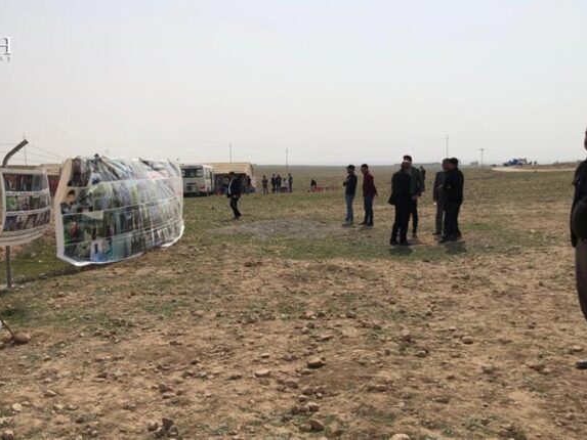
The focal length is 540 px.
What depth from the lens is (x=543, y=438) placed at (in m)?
3.43

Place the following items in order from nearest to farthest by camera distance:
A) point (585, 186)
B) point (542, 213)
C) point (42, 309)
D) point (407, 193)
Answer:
point (585, 186)
point (42, 309)
point (407, 193)
point (542, 213)

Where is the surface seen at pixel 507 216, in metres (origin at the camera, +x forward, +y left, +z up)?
(17.22, -6.77, 0.11)

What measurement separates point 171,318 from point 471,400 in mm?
3726

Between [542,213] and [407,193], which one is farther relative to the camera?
[542,213]

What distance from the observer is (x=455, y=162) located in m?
12.0

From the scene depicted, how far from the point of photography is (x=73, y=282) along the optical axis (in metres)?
8.73

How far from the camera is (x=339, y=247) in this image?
12068mm

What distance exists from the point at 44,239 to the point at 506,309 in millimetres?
11325

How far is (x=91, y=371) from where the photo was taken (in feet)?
15.6

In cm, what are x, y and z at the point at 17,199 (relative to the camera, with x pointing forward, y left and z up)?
(870, 448, 34)

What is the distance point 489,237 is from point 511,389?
8.94m

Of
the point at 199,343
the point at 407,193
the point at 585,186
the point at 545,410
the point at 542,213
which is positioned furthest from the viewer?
the point at 542,213

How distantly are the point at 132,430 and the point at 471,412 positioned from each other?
2.35 meters

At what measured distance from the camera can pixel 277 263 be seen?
10.1 metres

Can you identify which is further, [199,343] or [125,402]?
[199,343]

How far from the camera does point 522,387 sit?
4.20 meters

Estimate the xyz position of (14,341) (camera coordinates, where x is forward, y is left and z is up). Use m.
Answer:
(5.54, 2.89, -1.26)

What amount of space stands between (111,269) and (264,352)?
5.62 meters

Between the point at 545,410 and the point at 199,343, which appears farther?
the point at 199,343

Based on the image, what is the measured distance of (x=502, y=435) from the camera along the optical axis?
11.4ft

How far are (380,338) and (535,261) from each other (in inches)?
208

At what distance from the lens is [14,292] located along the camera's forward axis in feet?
26.7
